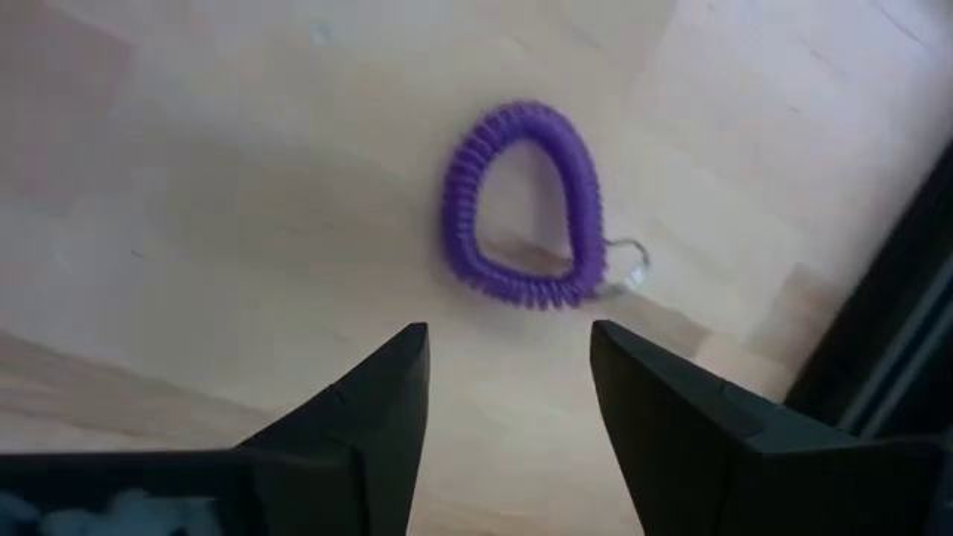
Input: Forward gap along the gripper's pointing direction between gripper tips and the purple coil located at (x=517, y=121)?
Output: 3.9cm
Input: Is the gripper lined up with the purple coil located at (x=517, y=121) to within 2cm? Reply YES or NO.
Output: NO
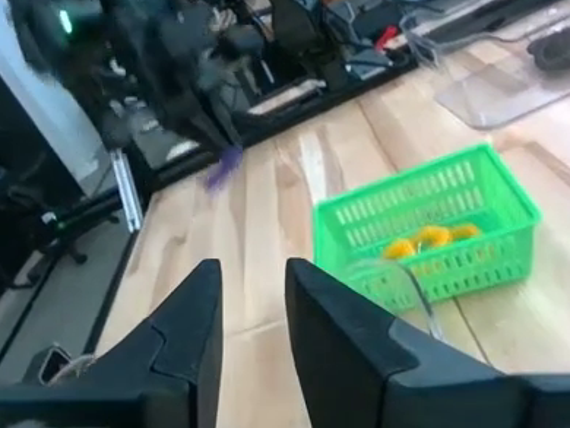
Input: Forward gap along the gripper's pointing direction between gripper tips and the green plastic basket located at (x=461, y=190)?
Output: 28.3cm
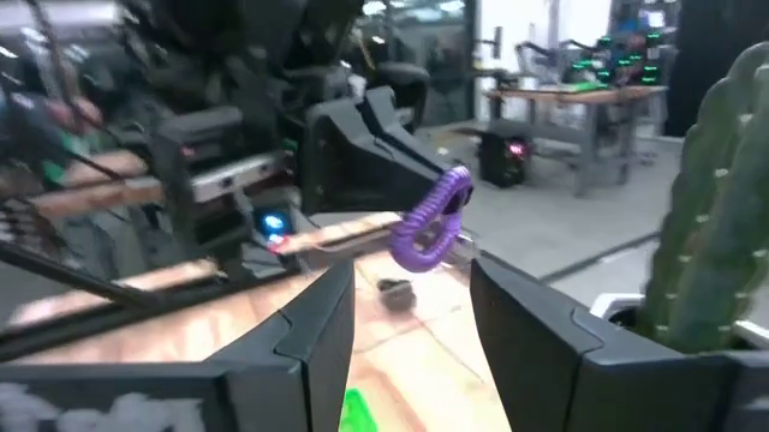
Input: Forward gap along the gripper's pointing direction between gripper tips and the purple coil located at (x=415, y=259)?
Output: 5.3cm
